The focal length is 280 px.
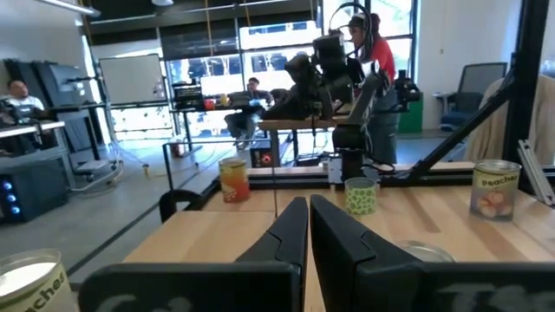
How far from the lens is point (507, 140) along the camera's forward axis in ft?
2.063

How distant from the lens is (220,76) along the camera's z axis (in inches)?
170.48

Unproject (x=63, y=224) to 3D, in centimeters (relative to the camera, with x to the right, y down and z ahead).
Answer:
(-185.9, 56.9, 238.3)

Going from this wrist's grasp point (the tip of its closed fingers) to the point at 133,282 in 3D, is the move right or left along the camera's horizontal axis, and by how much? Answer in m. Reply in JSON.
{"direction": "left", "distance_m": 0.029}

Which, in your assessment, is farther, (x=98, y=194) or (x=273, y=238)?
(x=98, y=194)

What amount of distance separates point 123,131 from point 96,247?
2456mm

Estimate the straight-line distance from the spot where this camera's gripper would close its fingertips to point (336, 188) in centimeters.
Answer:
61.3

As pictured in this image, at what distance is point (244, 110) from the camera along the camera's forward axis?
359.4 cm

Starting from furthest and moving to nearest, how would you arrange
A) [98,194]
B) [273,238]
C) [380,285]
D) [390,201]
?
[98,194] → [390,201] → [273,238] → [380,285]

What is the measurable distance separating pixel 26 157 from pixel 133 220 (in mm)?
1333

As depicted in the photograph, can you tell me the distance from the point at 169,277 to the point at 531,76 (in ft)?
2.605

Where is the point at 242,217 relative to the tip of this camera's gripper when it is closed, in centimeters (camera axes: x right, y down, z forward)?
(-7.8, 8.7, 39.1)

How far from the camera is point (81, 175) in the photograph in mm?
3381

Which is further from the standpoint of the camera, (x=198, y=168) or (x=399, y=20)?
(x=399, y=20)

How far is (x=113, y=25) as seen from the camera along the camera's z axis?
422.9cm

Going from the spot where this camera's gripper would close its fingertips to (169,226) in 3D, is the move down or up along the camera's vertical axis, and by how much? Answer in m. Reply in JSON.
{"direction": "down", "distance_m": 0.099}

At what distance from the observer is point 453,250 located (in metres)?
0.434

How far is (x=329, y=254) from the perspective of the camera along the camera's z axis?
7.7cm

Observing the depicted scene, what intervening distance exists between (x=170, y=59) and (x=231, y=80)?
99.2 cm

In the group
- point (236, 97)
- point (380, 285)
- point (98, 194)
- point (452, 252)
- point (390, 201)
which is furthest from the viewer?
point (236, 97)

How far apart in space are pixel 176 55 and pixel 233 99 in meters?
1.489

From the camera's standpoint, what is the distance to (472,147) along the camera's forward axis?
2.244m

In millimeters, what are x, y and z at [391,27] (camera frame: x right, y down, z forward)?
(1693, -2003, 4245)

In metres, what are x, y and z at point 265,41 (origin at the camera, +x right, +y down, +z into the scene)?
(-0.220, -1.780, 4.239)

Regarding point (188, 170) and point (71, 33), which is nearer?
point (188, 170)

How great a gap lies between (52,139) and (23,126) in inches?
17.13

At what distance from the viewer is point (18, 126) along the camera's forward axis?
8.815ft
